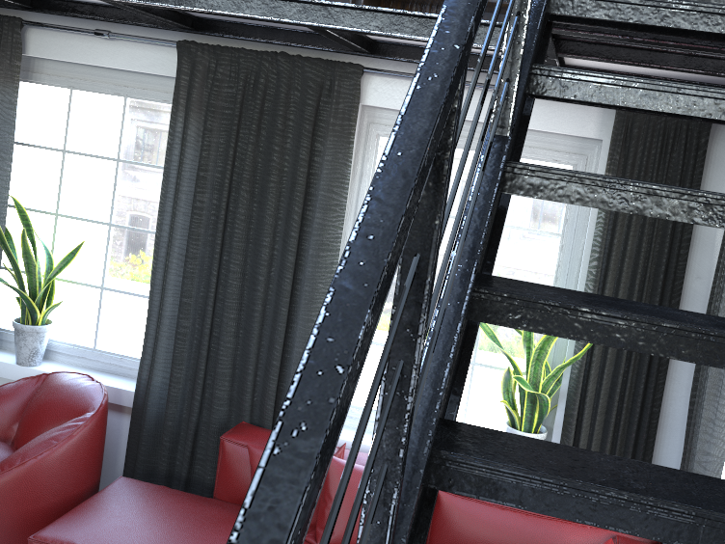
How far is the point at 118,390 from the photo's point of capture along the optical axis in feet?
14.7

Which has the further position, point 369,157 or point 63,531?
point 369,157

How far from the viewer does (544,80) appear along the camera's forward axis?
1.48m

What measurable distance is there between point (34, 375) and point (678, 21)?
12.9ft

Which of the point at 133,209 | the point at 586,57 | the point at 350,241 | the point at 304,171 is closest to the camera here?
the point at 350,241

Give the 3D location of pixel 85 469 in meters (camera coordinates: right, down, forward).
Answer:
(-1.22, 0.87, 3.92)

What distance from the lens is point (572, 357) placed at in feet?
12.8

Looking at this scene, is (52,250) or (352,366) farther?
(52,250)

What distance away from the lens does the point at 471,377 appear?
13.7 feet

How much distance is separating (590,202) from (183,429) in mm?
3413

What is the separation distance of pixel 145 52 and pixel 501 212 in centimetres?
327

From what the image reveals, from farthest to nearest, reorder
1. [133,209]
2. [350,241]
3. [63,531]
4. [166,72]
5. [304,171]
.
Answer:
[133,209] > [166,72] > [304,171] > [63,531] > [350,241]

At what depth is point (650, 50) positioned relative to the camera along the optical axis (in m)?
2.79

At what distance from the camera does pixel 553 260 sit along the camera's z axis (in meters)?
4.01

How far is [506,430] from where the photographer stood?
3.99m

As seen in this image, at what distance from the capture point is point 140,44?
4.27 m

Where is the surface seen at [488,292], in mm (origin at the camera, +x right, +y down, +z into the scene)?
(174, 28, 1177)

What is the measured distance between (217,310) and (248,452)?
2.36 ft

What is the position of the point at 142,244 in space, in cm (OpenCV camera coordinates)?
(-115, -15, 456)

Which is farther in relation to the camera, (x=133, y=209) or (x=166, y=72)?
(x=133, y=209)

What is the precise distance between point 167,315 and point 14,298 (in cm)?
108

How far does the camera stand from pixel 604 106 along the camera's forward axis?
5.11 ft

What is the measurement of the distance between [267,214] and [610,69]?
1702 millimetres
